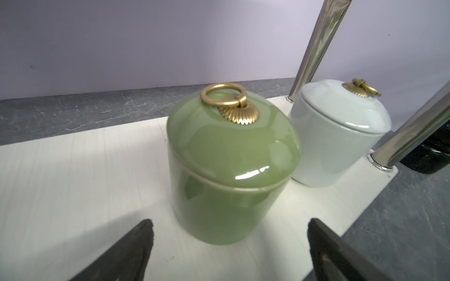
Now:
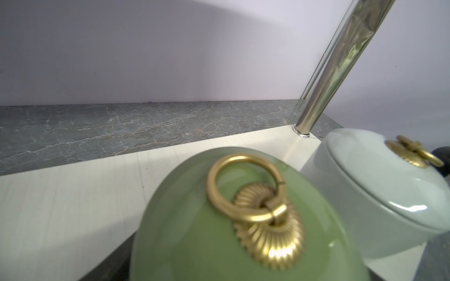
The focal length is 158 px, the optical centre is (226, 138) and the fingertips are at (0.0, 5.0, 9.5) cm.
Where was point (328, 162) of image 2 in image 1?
[303, 106]
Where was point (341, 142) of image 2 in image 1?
[315, 89]
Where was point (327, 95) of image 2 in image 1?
[314, 63]
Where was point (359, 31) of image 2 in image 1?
[336, 2]
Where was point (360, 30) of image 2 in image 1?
[337, 1]
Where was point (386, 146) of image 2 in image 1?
[342, 87]
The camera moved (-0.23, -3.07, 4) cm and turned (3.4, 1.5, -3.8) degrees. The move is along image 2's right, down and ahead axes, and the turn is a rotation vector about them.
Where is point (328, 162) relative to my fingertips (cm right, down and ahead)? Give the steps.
In image 1: (303, 106)
Lens distortion: small, but non-square pixels can throw off triangulation
Depth ≈ 10.0 cm
Right of the camera = (x - centre x) · depth / focal length = (328 - 226) · 10.0 / 158 = 6.5 cm
Down from the camera = (y - centre y) · depth / focal length = (162 - 138) · 10.0 / 158 = 1.5 cm
From the fingertips = (right, down, depth) - fingertips = (6.5, 1.5, 10.0) - (0.0, 5.0, 9.5) = (6.5, -3.5, 0.5) cm
Between the fingers? no
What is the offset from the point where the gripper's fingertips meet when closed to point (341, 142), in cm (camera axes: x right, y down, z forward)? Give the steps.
In image 1: (315, 89)
Lens distortion: small, but non-square pixels can throw off triangulation
Depth ≈ 10.2 cm
Right of the camera = (x - centre x) · depth / focal length = (341 - 226) · 10.2 / 158 = 7.4 cm
Down from the camera = (y - centre y) · depth / focal length = (142 - 138) · 10.2 / 158 = 0.3 cm
From the fingertips = (right, down, depth) - fingertips = (7.4, 0.3, 10.2) - (0.0, 5.0, 9.5) = (7.4, -4.7, 0.7) cm
Between the fingers? no
